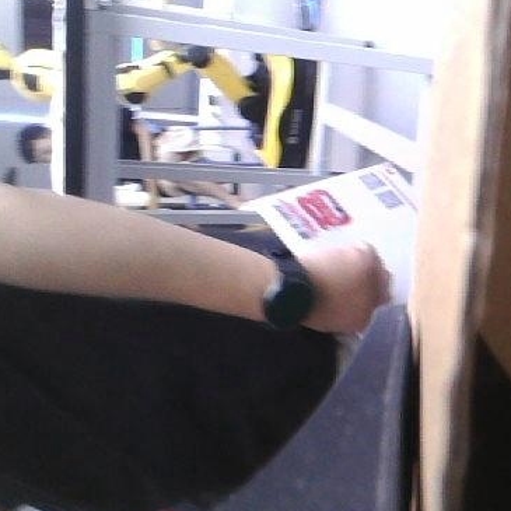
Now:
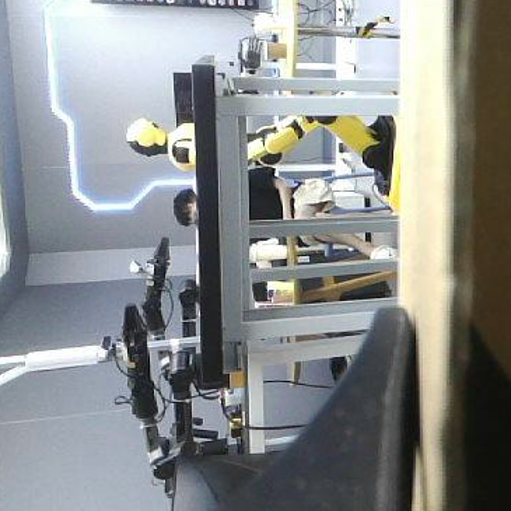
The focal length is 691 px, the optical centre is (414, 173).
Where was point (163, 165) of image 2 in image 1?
[5, 97]
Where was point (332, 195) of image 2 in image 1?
[199, 145]
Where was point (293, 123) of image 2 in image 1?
[161, 63]
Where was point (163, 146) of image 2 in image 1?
[7, 71]
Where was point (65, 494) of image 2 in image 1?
out of view
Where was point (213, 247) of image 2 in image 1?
[75, 175]
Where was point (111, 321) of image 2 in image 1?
out of view
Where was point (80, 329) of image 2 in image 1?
out of view
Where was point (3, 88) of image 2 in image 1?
out of view
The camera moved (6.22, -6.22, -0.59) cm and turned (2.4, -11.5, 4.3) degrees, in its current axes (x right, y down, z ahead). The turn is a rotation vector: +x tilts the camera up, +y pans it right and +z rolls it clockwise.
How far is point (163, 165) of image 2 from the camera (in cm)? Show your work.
Same point in image 1: (5, 97)
Lens distortion: too large to triangulate
Estimated depth ≈ 520.6 cm
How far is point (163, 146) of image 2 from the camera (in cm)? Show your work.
Same point in image 1: (7, 71)
Lens distortion: too large to triangulate
Estimated depth ≈ 370.9 cm
